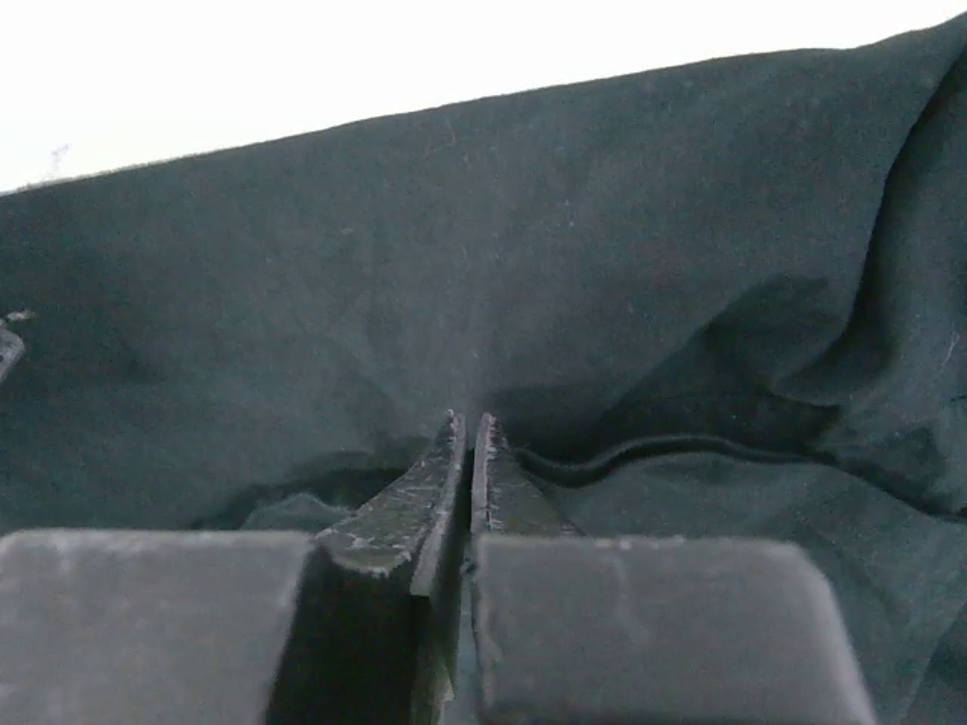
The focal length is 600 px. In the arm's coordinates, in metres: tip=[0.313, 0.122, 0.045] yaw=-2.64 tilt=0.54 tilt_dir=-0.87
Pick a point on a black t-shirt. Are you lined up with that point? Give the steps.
Black t-shirt: pixel (302, 272)
Going straight down, the gripper lands at: (490, 390)
Offset right in the image ≈ -0.056 m
Offset up in the image ≈ 0.033 m
Image right, in the arm's axes = (cos(yaw), sin(yaw)) = (cos(-2.64), sin(-2.64)) = (-0.877, -0.481)
Image up, in the arm's axes = (-sin(yaw), cos(yaw)) = (0.481, -0.877)
Move = offset right * image right + offset up * image up = -0.056 * (-0.877, -0.481) + 0.033 * (0.481, -0.877) = (0.065, -0.002) m
Target = tip + move = (0.313, 0.122) + (0.065, -0.002) = (0.378, 0.120) m
Length of the move = sqrt(0.065^2 + (-0.002)^2) = 0.065 m
Lined up (within 0.02 m)? 0.065 >= 0.02, so no
